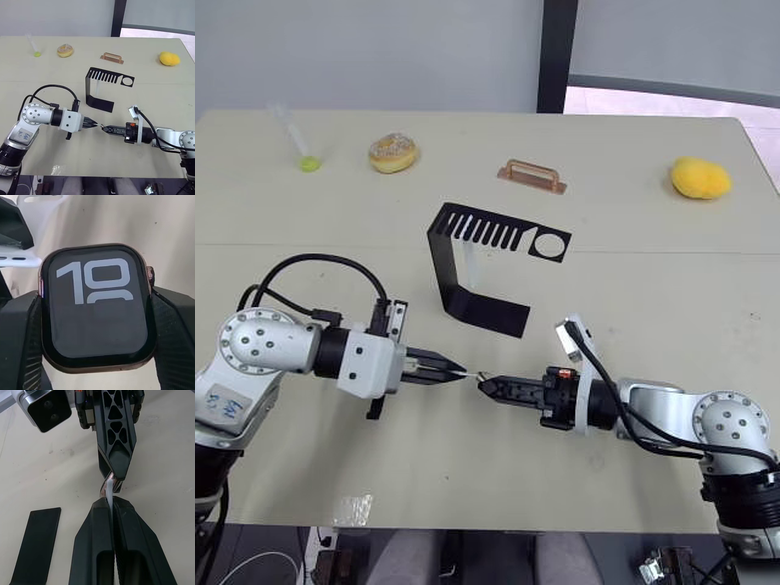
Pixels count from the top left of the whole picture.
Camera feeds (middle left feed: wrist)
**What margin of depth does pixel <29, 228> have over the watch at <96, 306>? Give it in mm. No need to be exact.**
About 33 mm

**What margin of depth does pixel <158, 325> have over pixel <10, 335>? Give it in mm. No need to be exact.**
About 20 mm

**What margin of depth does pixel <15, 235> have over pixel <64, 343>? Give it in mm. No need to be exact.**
About 25 mm

